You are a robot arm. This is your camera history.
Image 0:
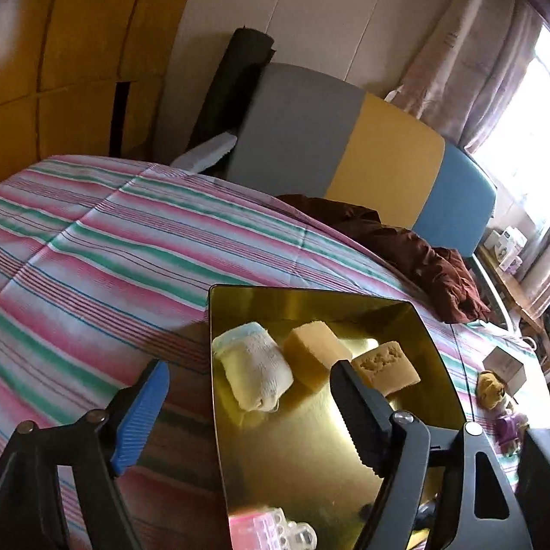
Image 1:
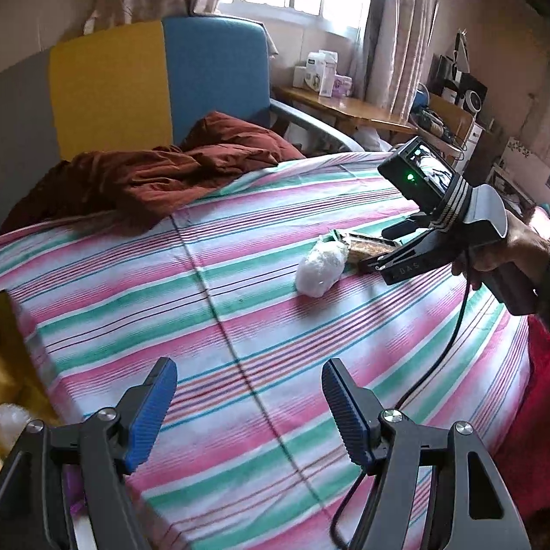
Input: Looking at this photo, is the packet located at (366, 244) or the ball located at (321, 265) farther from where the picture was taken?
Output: The packet.
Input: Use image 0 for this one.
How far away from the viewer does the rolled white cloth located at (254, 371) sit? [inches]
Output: 8.3 in.
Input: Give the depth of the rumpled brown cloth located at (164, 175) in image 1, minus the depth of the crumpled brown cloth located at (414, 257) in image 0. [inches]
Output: -5.4 in.
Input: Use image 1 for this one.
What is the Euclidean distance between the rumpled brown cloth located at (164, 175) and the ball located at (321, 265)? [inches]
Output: 9.1 in.
